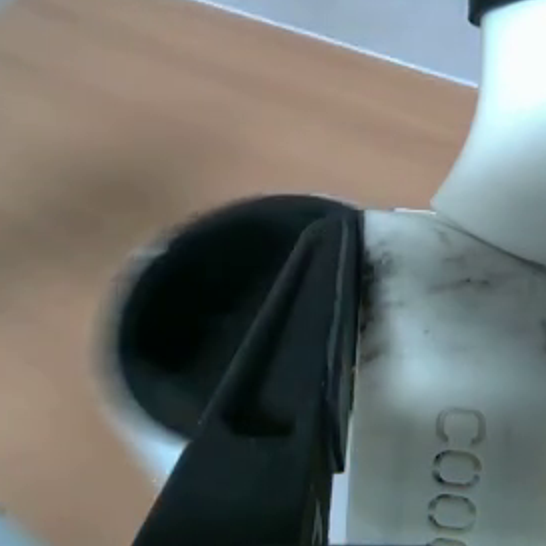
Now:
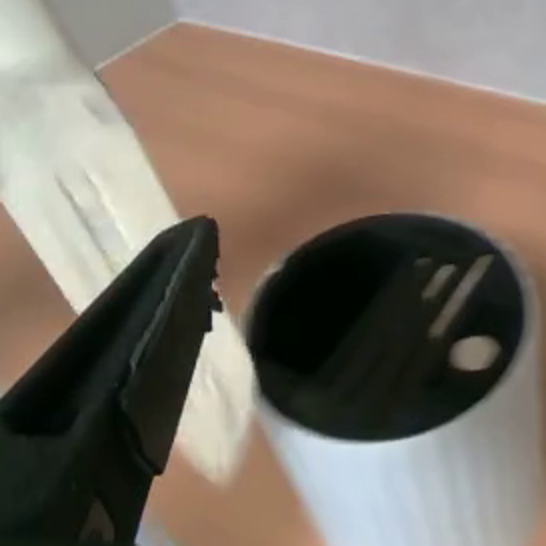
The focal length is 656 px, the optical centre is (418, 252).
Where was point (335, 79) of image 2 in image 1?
[242, 41]
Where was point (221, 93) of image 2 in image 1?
[115, 47]
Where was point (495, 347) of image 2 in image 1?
hidden
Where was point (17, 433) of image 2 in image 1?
on the gripper
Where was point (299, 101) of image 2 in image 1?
[201, 62]
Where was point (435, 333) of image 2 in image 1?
hidden
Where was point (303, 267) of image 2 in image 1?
[181, 250]
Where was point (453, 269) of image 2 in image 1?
hidden
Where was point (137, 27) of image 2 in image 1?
out of view
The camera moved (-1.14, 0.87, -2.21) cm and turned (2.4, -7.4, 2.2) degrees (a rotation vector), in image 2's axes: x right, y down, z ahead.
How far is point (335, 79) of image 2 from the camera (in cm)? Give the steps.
Same point in image 1: (242, 41)
Lens distortion: small
With the camera's turn undone = (242, 41) rotated by (-2.4, 7.4, -2.2) degrees = (325, 81)
Parallax in x = 325 − 335 = -10 px
Pixels from centre = 325 − 418 = -93 px
Depth = (focal length × move right − pixels from centre × move ahead) / parallax = (656 × (-1.14) − (-93) × (-2.21)) / (-10) = (-747.84 − 205.53) / (-10) = -953.37 / (-10) = 95.3 cm
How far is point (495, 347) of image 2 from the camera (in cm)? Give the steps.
Same point in image 1: hidden, so can't triangulate
Depth by eye ≈ 30.2 cm
